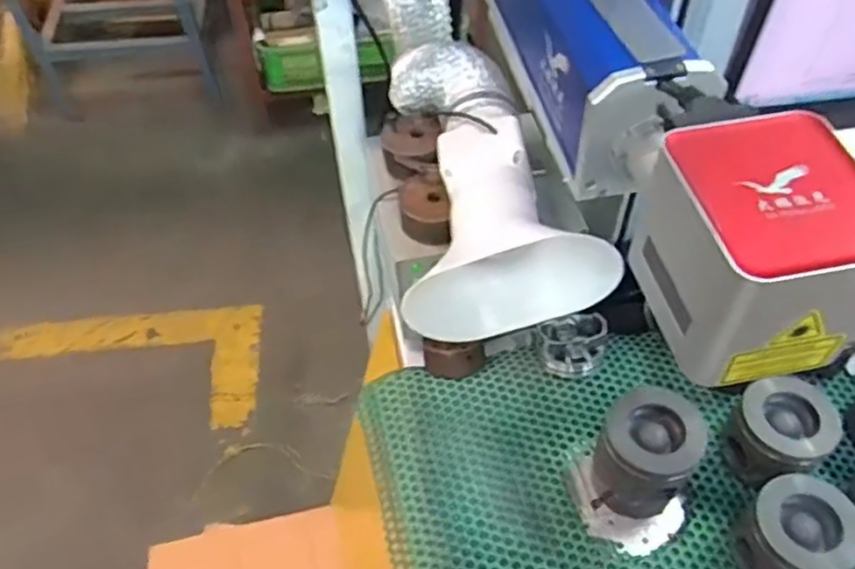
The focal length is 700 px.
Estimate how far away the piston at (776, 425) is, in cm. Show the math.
Edge pixels: (723, 434), (844, 434)
Real size ≈ 11.8 cm
Size in pixels = 844 - 723 = 121 px
Depth = focal length · real size / size in pixels = 700 · 11.8 / 121 = 68.3 cm
